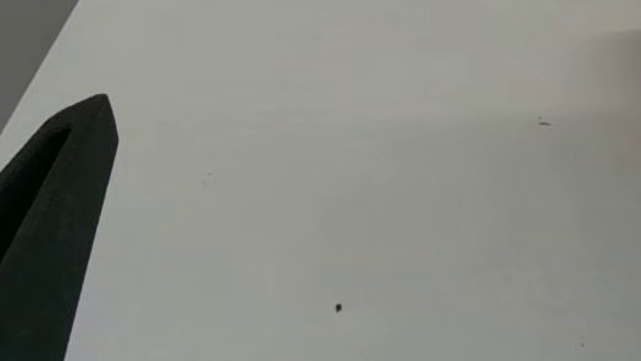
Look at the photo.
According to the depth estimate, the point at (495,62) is 496mm from the camera.
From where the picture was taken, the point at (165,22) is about 584mm away.
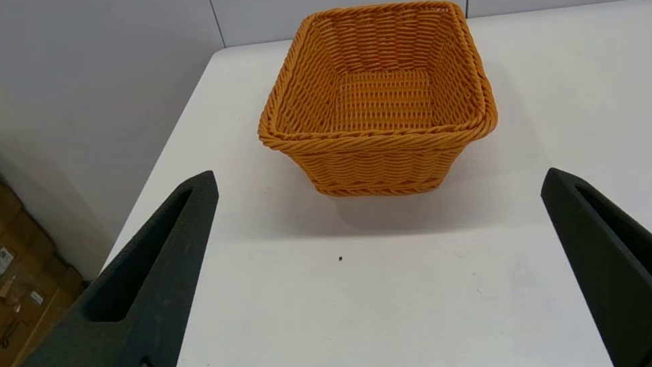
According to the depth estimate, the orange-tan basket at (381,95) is 543mm from the camera.
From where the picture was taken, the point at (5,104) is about 887mm away.
